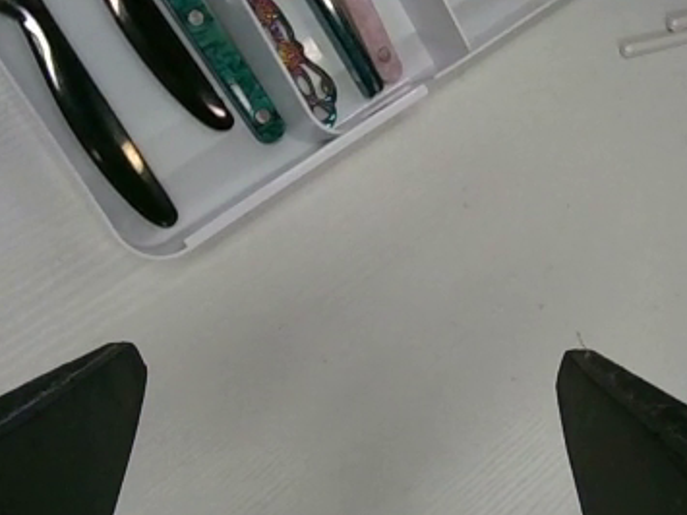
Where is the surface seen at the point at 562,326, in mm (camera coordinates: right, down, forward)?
(114, 36, 387)

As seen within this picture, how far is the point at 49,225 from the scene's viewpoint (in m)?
0.296

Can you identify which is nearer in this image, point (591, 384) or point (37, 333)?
point (591, 384)

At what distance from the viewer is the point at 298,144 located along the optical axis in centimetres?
32.6

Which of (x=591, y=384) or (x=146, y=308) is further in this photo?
(x=146, y=308)

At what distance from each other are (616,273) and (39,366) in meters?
0.284

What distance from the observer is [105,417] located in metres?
0.133

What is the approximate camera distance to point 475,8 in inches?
14.00

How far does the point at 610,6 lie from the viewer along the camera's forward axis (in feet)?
1.273

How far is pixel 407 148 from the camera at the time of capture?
35.0 cm

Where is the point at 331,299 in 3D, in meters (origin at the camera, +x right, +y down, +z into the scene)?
(-0.005, 0.019, 0.340)

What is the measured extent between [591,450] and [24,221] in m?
0.236

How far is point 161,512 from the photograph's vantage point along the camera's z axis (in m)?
0.317

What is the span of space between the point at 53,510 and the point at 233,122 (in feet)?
0.724

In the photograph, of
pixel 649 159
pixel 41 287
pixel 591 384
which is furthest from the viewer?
pixel 649 159

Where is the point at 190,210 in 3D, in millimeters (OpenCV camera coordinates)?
(-62, -19, 313)

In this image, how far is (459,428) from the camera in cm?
36.8

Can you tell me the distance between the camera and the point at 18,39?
0.285 m

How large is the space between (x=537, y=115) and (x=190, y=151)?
0.567 ft

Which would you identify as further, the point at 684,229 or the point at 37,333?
the point at 684,229

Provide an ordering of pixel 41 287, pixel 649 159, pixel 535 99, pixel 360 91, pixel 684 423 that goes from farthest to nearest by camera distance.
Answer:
pixel 649 159 → pixel 535 99 → pixel 360 91 → pixel 41 287 → pixel 684 423

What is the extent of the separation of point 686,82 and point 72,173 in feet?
1.052

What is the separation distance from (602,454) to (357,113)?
23.3 cm
